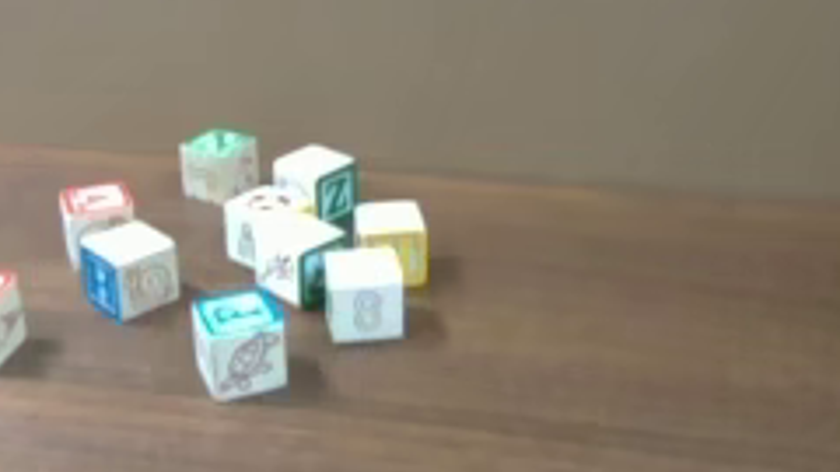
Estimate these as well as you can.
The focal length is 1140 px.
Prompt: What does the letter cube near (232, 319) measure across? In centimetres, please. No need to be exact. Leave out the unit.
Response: 3

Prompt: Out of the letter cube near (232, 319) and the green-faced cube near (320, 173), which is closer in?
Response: letter cube

